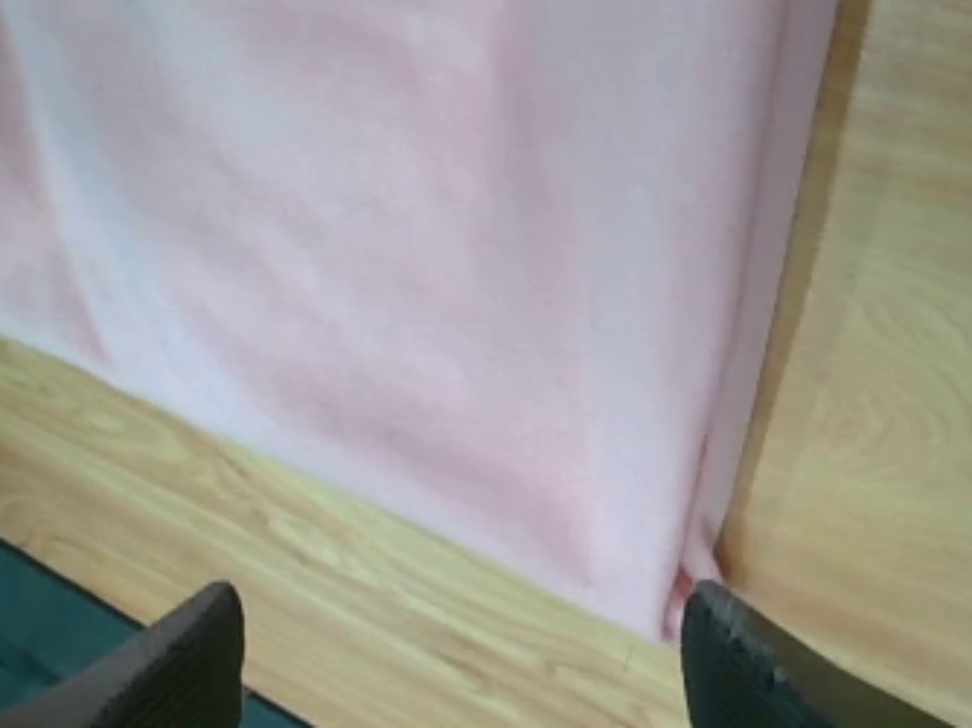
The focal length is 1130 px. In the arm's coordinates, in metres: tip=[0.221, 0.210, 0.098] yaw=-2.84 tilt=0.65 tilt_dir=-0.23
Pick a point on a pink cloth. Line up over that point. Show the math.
Pink cloth: pixel (353, 100)
Spot straight below the gripper: (712, 364)
Offset right in the image ≈ -0.082 m
Offset up in the image ≈ 0.037 m
Image right, in the arm's axes = (cos(yaw), sin(yaw)) = (cos(-2.84), sin(-2.84)) = (-0.955, -0.297)
Image up, in the arm's axes = (-sin(yaw), cos(yaw)) = (0.297, -0.955)
Move = offset right × image right + offset up × image up = -0.082 × (-0.955, -0.297) + 0.037 × (0.297, -0.955) = (0.089, -0.011) m
Target = tip + move = (0.221, 0.210) + (0.089, -0.011) = (0.310, 0.199) m
Length of the move = √(0.089² + (-0.011)²) = 0.090 m
Lined up already (within 0.02 m)? 0.090 ≥ 0.02, so no
